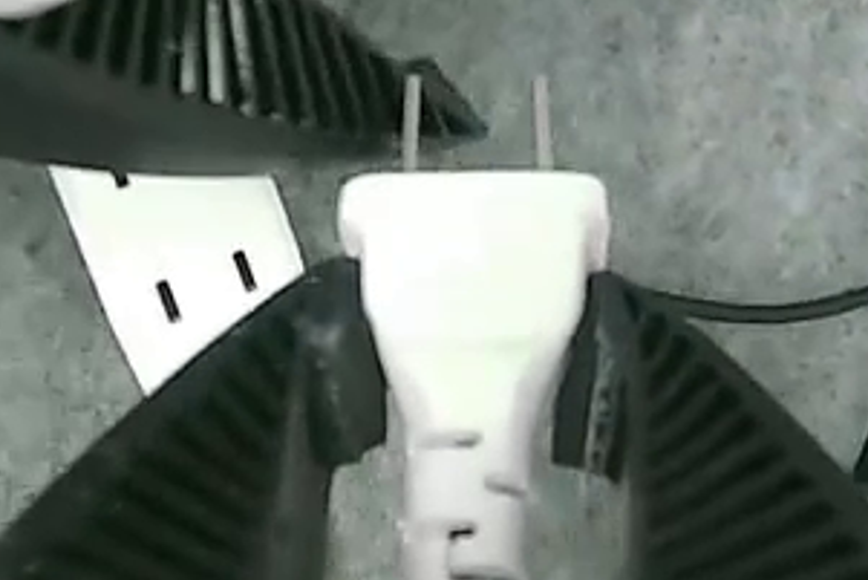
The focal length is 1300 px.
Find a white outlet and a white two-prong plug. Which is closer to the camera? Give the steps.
White outlet: at (180, 249), depth ≈ 19.4 cm
White two-prong plug: at (477, 261), depth ≈ 11.4 cm
Compare the depths: 11.4 < 19.4
Answer: white two-prong plug
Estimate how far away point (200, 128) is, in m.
0.109
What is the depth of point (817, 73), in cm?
25.3
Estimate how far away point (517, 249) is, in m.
0.114
